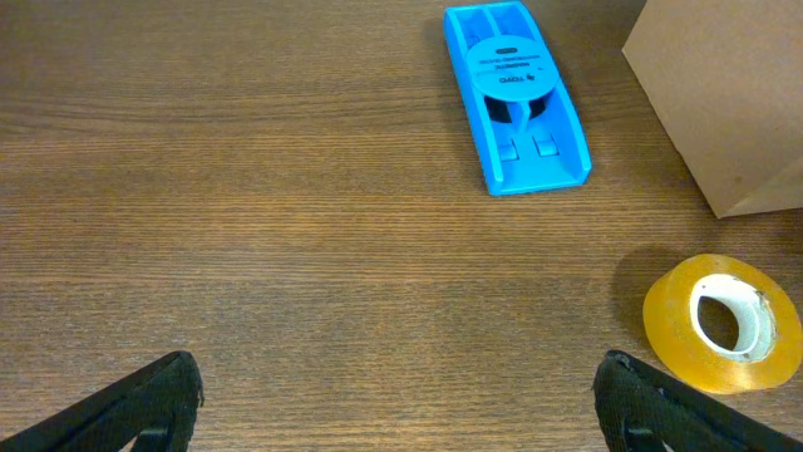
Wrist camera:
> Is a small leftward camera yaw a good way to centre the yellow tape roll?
no
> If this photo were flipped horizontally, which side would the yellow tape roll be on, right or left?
left
